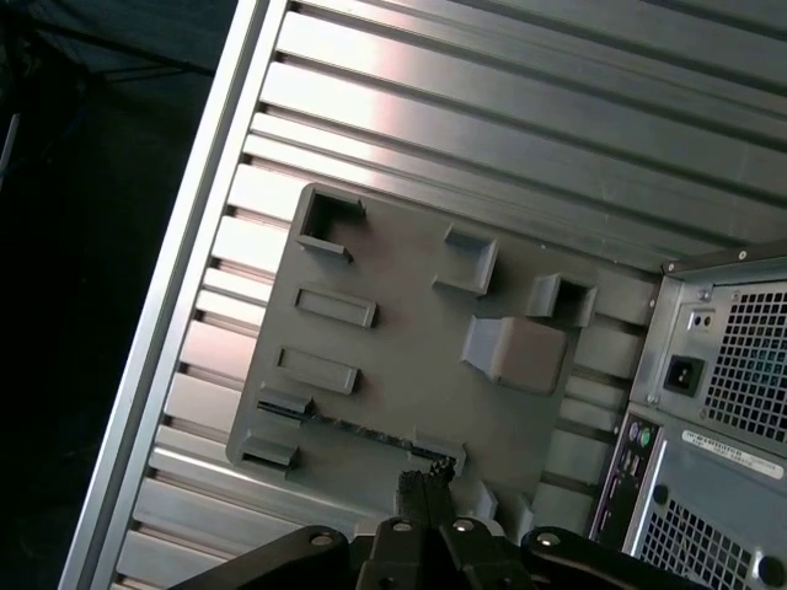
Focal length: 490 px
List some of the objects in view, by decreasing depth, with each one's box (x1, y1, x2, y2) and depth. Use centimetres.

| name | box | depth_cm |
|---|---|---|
| gray plastic fixture board | [227, 184, 598, 532] | 34.2 |
| metal computer case | [591, 242, 787, 590] | 24.6 |

